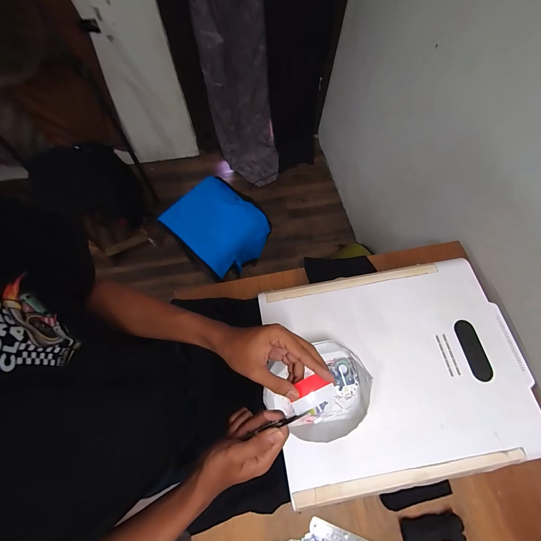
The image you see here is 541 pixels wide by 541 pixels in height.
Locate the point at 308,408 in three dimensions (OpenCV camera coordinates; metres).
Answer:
(0.049, 0.177, 0.340)

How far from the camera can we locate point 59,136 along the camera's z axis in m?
1.528

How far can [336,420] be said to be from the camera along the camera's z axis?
0.498 meters

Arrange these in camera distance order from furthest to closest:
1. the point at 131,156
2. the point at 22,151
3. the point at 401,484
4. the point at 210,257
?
the point at 131,156 → the point at 22,151 → the point at 210,257 → the point at 401,484

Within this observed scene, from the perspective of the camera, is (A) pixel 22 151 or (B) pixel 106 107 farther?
(A) pixel 22 151

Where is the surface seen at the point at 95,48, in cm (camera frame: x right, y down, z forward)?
(-80.8, -102.7, 122.4)

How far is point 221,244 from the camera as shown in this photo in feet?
3.701

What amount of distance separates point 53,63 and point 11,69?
18.1cm

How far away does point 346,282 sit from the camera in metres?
0.609

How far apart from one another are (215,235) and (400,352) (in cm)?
84.1

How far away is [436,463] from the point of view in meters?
0.476

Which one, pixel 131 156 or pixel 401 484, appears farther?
pixel 131 156

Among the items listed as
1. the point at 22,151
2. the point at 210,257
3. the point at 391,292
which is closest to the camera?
the point at 391,292

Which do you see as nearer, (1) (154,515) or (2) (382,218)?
(1) (154,515)

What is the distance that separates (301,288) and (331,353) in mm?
152

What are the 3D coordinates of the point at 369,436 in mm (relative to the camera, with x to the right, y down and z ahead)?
(189, 313, 499)

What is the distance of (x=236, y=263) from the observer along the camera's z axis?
1143 mm

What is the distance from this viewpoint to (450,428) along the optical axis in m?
0.495

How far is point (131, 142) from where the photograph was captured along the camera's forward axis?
1.710 m

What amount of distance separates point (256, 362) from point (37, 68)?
4.906ft

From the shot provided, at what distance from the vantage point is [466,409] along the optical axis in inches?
19.99

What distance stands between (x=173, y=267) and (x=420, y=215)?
1.531 metres

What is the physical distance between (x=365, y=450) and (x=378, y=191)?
157.2cm
